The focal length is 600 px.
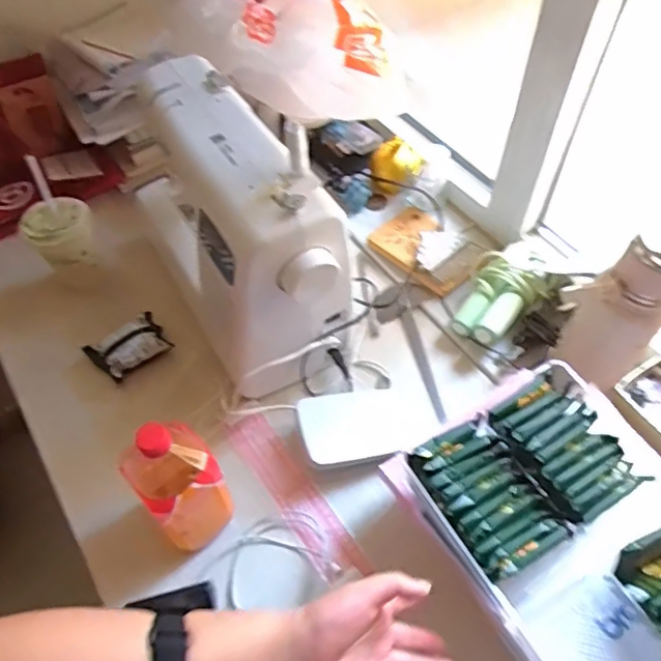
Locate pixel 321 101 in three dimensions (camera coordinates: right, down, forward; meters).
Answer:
(-0.015, -0.381, 1.008)

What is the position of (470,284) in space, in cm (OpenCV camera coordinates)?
(20.9, -6.8, 90.5)

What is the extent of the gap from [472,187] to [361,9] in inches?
12.71

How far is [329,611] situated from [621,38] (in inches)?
27.06

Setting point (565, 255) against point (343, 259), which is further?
point (565, 255)

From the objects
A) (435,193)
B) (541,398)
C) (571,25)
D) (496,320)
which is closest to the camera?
(541,398)

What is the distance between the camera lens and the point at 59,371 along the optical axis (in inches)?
33.00

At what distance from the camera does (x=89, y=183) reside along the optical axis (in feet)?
3.348

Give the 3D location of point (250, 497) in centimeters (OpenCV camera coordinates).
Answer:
(-10.0, 20.8, 74.4)

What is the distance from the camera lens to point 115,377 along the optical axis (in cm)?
83.0

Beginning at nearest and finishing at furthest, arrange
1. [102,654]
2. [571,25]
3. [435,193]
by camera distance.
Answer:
[102,654] → [571,25] → [435,193]

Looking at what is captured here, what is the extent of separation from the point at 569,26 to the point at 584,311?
0.324 metres

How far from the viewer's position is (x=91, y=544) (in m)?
0.695

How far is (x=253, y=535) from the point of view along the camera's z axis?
0.709m

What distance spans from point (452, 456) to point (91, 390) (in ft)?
1.706

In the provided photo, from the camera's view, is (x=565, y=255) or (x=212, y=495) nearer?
(x=212, y=495)

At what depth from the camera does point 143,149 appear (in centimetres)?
104.8

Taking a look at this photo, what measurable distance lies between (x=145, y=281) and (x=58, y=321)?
0.505 ft

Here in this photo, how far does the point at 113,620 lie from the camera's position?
16.25 inches

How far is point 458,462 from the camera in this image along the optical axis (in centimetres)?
57.5

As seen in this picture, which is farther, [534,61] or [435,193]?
[435,193]

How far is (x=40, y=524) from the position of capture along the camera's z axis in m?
1.581

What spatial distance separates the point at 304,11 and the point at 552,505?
78.3 centimetres
